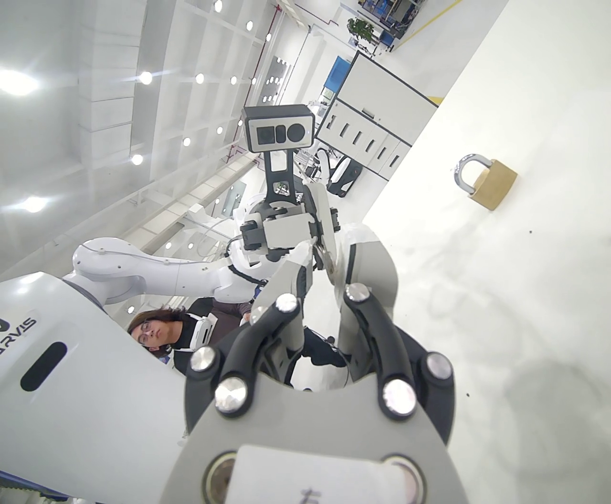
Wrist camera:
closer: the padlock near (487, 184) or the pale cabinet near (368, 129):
The padlock.
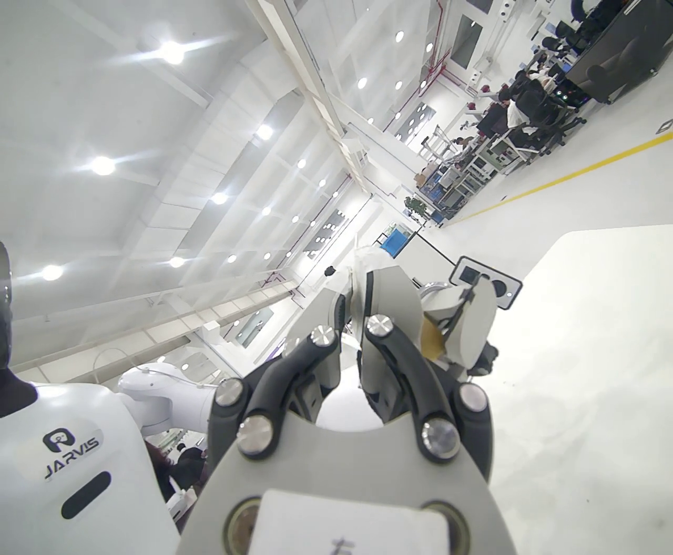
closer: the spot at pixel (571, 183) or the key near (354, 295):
The key near (354, 295).
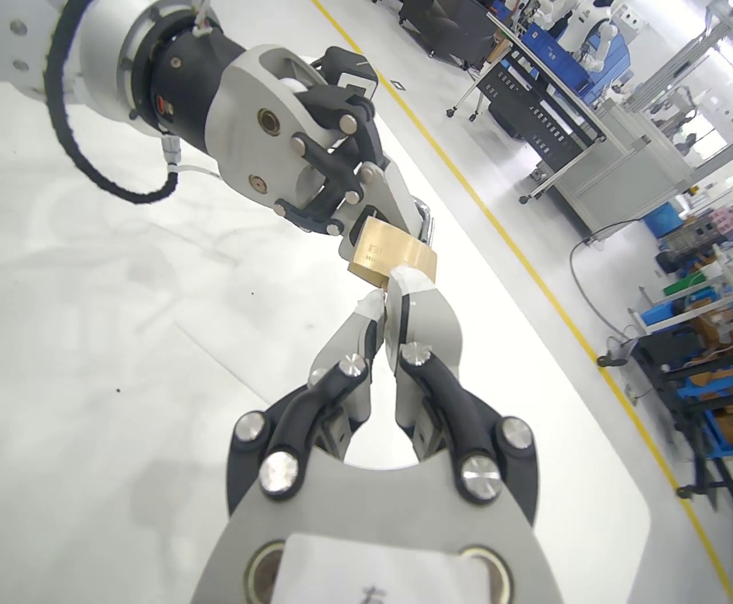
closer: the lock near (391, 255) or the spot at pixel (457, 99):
The lock near (391, 255).
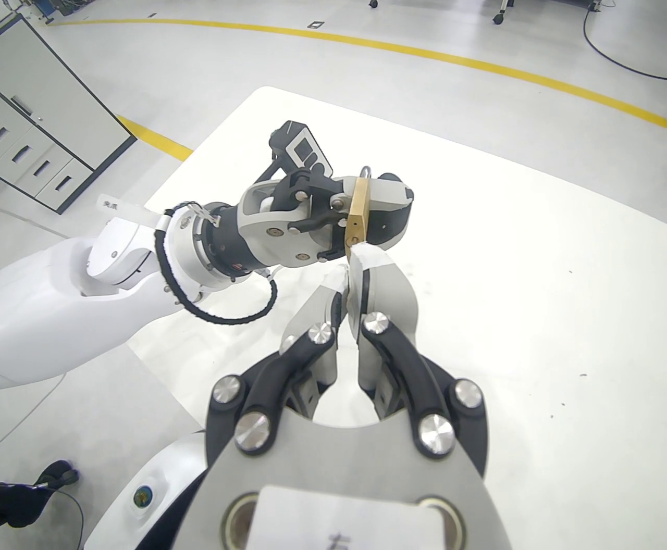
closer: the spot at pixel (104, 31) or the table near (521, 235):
The table near (521, 235).
